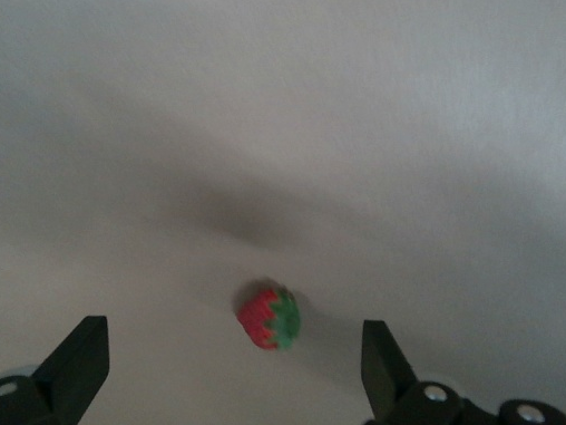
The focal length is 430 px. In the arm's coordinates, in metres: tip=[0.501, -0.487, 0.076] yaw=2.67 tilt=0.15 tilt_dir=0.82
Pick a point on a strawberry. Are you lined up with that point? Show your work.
Strawberry: pixel (267, 316)
Where the gripper would land: (250, 258)
Gap right in the picture: about 0.010 m
Gap up in the picture: about -0.026 m
Picture right, in the arm's axes = (cos(yaw), sin(yaw)) = (cos(2.67), sin(2.67)) = (-0.891, 0.454)
Picture up, in the arm's axes = (-sin(yaw), cos(yaw)) = (-0.454, -0.891)
Move = gap right * picture right + gap up * picture up = 0.010 * (-0.891, 0.454) + (-0.026) * (-0.454, -0.891) = (0.003, 0.028) m
Goal = tip + move = (0.501, -0.487) + (0.003, 0.028) = (0.504, -0.459) m
Length of the move = sqrt(0.003^2 + 0.028^2) = 0.028 m
Lined up (within 0.02 m)? 0.028 >= 0.02, so no
